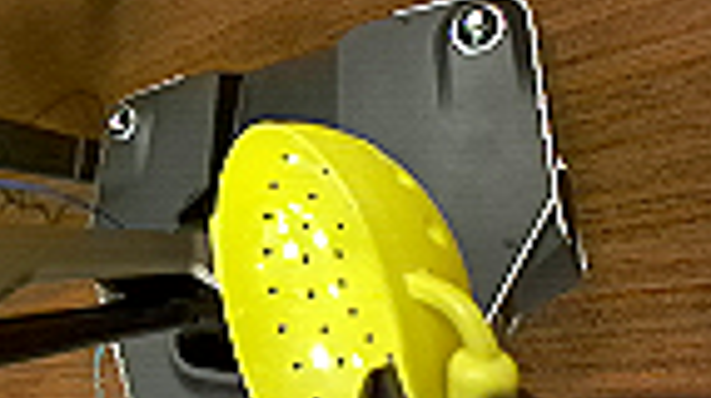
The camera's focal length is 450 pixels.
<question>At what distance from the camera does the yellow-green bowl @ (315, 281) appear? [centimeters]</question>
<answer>about 21.0 centimeters</answer>
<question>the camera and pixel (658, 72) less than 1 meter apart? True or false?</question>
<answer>true</answer>
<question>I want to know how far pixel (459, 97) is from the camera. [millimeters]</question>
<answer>about 469 millimeters</answer>
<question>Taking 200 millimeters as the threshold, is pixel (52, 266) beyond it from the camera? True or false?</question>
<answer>true</answer>
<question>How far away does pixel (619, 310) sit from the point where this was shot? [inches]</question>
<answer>about 21.6 inches</answer>
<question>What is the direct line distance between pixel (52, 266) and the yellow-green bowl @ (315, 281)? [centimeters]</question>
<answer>about 19.8 centimeters</answer>
